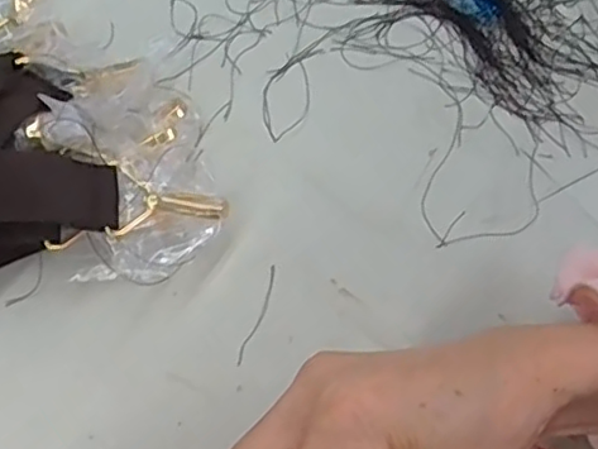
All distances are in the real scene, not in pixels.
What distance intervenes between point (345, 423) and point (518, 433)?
60 millimetres

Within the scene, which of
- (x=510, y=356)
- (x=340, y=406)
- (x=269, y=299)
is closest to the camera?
(x=340, y=406)

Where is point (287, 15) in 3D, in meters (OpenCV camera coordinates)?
(-0.007, -0.132, 0.466)

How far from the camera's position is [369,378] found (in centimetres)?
22.8

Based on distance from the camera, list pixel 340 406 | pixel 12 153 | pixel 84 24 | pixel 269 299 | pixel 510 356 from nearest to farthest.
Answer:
pixel 340 406
pixel 510 356
pixel 12 153
pixel 269 299
pixel 84 24

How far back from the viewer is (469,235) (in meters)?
0.41

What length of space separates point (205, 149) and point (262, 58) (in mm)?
70

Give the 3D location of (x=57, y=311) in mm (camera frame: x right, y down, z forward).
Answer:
(-121, 43, 374)

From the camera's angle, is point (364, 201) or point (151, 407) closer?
point (151, 407)

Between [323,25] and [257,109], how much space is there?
0.250 ft

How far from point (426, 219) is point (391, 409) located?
0.20 m

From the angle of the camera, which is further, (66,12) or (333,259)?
(66,12)

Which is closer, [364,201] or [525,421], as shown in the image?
[525,421]

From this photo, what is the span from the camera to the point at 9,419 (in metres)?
0.35

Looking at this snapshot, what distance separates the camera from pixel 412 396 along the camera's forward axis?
0.23m

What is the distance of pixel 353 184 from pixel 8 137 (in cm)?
18.2

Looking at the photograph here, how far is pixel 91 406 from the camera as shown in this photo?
0.36 m

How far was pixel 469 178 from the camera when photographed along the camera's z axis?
16.60 inches

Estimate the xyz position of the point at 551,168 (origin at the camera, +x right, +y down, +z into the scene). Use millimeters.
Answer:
(146, -32, 429)

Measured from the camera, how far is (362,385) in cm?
22.5

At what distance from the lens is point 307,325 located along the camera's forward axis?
37.9cm

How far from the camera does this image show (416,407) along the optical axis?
8.78 inches

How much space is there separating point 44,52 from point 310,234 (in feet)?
0.55
